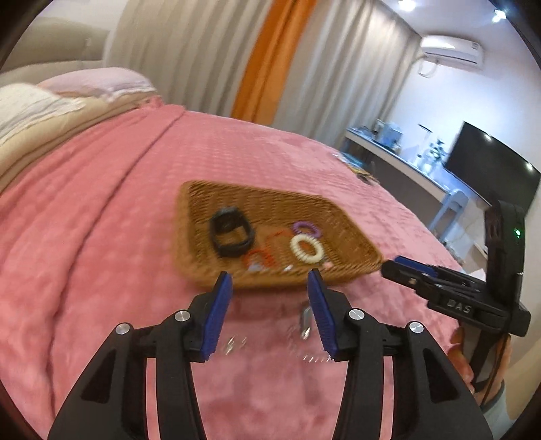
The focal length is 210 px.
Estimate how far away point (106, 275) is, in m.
0.179
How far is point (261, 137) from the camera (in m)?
0.960
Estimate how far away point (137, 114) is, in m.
0.674
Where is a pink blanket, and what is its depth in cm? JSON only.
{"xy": [113, 191], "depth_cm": 28.9}
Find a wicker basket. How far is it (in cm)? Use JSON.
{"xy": [271, 211], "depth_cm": 36.0}
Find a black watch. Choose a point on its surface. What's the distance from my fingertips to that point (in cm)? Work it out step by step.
Where the fingertips would meet: pixel (270, 278), depth ≈ 13.1 cm
Black watch: pixel (228, 219), depth ≈ 28.0 cm
Forward = object depth − fingertip depth = 28.0 − 13.1 = 14.9 cm
Right of the fingertips ≈ -5.7 cm
Down from the fingertips ≈ -4.2 cm
Total distance = √(forward² + right² + down²) = √(14.9² + (-5.7)² + (-4.2)²) = 16.5 cm
